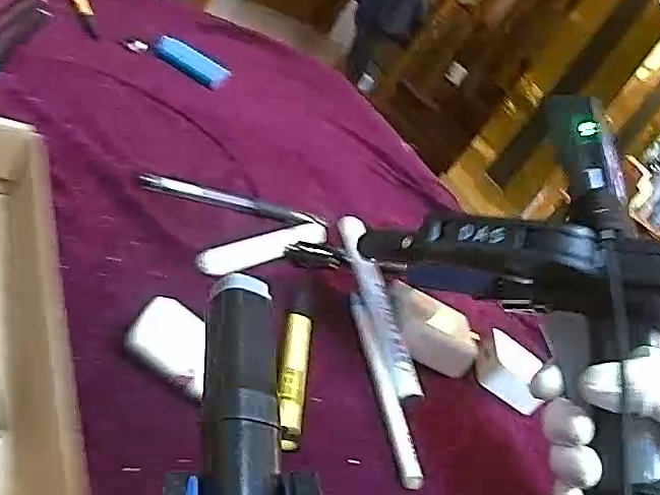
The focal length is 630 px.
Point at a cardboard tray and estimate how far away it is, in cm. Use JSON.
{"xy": [42, 292], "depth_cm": 20.9}
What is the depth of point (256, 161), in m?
0.487
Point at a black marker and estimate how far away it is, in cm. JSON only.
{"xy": [240, 415], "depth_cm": 12.4}
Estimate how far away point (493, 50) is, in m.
3.476
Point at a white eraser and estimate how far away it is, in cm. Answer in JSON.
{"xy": [165, 343], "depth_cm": 25.2}
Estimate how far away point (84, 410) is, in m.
0.233
